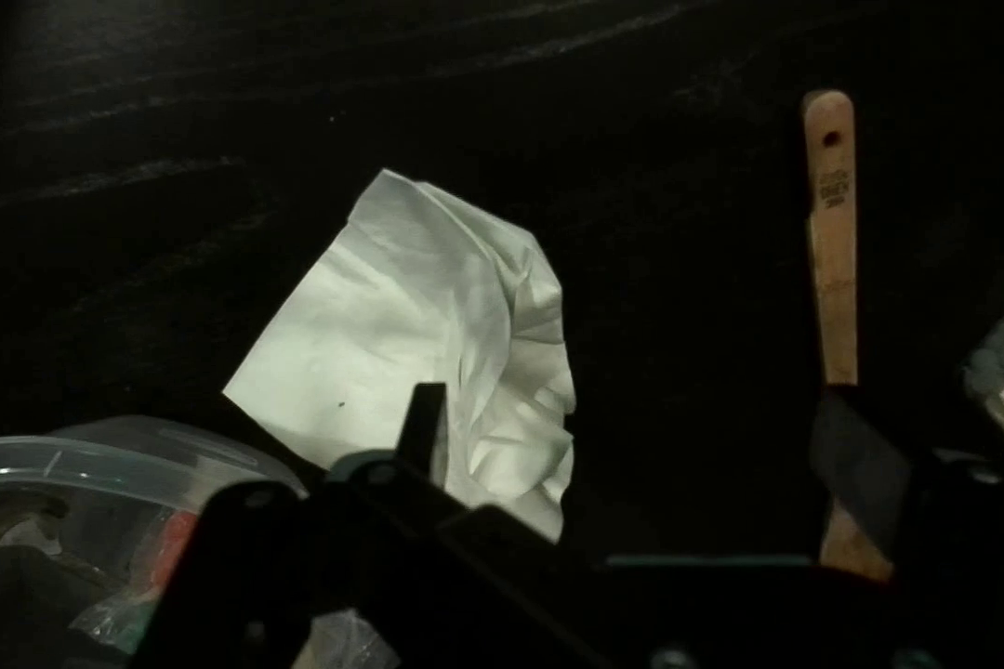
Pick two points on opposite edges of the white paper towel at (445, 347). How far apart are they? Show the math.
Actual size ≈ 12.8 cm
Opposite edges: (289, 297), (573, 389)
Size in pixels = √((573 - 289)² + (389 - 297)²) = 299 px
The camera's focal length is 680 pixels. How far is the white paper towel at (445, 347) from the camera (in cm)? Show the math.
Depth = focal length × actual size / size in pixels = 680 × 12.8 / 299 = 29.1 cm
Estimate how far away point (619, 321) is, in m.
0.311
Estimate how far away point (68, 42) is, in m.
0.237
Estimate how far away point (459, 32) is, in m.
0.258
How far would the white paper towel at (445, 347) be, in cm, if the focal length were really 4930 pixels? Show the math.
Depth = focal length × actual size / size in pixels = 4930 × 12.8 / 299 = 211.1 cm
